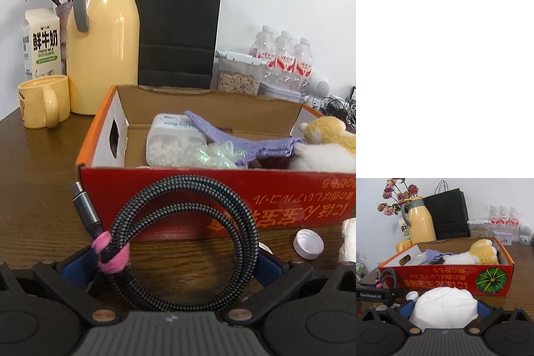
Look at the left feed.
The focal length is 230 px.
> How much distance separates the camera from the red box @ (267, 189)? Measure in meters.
I'd estimate 0.158 m.
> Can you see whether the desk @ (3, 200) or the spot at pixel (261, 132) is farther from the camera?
The spot at pixel (261, 132) is the more distant one.
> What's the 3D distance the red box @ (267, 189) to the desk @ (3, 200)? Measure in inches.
It's about 10.1 in.
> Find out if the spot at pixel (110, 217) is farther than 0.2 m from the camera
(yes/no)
No.
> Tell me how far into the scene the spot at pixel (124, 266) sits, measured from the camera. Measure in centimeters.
The spot at pixel (124, 266) sits about 11.7 cm away.
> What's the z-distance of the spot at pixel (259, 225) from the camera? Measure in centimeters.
18.4 cm from the camera.
